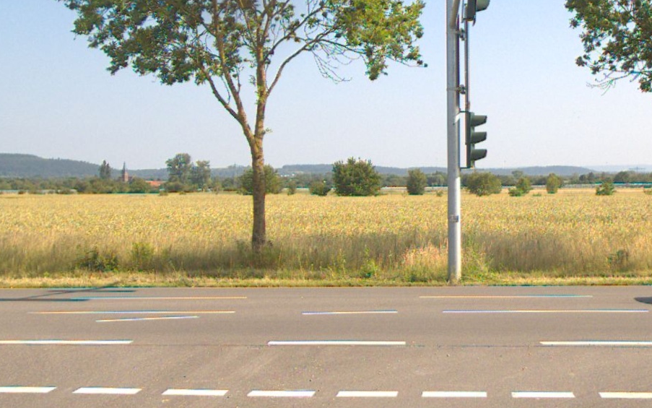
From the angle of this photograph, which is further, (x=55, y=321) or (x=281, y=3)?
(x=281, y=3)

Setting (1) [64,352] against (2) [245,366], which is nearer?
(2) [245,366]

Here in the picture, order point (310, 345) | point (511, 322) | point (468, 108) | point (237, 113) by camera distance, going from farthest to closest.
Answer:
point (237, 113), point (468, 108), point (511, 322), point (310, 345)

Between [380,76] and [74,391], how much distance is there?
85.7 feet

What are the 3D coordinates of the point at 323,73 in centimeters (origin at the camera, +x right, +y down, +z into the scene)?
(-4, -346, 3246)

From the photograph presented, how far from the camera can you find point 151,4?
3514 cm

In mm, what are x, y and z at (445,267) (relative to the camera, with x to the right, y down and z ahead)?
(2646, 1341, 25728)

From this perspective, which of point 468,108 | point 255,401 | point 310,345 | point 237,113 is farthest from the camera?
point 237,113

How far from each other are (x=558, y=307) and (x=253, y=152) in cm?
1753

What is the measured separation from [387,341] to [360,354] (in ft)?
3.46

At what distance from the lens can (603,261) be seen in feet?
107

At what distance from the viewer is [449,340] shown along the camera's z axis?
12932 mm

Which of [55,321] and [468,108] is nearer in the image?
[55,321]

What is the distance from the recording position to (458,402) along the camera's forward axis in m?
8.72

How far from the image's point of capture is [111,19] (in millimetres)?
34621

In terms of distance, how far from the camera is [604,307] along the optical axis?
17.0 m

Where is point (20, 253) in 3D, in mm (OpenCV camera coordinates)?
(-8694, 1364, 34425)

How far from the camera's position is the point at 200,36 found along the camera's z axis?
32523 millimetres

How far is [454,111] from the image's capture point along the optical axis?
24.8 meters

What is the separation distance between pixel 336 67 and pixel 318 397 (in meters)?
24.0

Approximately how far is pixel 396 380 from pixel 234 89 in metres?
23.8

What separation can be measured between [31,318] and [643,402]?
10132 mm

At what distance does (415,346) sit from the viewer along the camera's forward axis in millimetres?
12456
